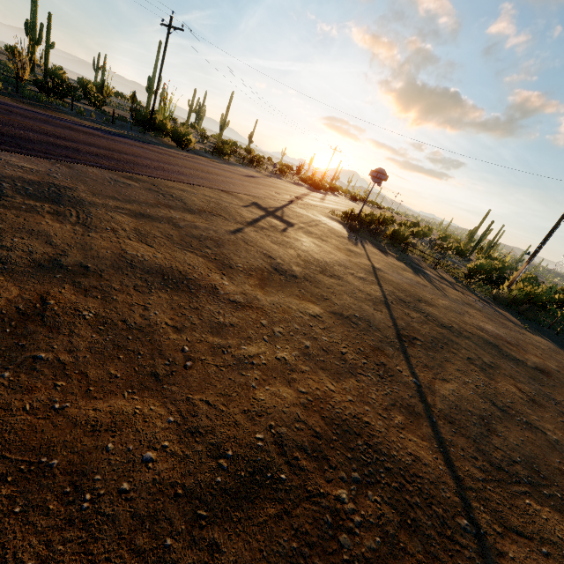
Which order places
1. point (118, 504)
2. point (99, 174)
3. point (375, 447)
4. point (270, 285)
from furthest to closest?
1. point (99, 174)
2. point (270, 285)
3. point (375, 447)
4. point (118, 504)

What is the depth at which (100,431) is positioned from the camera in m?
2.53

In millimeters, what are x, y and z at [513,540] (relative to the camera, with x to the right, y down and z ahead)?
(2722, 3044, 3318)

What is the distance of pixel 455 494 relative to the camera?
11.6ft

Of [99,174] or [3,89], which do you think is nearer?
[99,174]

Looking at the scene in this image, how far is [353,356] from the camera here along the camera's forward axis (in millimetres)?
5477

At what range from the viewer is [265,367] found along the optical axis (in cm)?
421

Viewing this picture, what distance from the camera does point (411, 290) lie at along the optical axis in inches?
449

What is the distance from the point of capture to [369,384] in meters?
4.88

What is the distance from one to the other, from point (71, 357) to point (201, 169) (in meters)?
16.0

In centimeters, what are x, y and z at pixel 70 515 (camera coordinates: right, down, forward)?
(-150, 166, 200)

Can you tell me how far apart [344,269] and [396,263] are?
6.49m

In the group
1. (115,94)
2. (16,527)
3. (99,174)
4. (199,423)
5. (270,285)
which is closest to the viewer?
(16,527)

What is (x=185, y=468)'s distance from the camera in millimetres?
2561

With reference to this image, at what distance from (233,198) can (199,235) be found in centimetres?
668

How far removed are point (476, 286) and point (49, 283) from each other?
23296 millimetres

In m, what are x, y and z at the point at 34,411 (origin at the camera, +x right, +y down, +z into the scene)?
(-2.13, 1.12, 2.44)

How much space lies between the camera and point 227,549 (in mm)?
2219

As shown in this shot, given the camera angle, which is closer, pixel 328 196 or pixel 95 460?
pixel 95 460

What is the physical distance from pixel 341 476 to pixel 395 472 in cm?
82

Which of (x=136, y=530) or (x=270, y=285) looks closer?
(x=136, y=530)

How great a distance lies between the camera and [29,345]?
2912 mm

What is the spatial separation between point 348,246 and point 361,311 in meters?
7.62
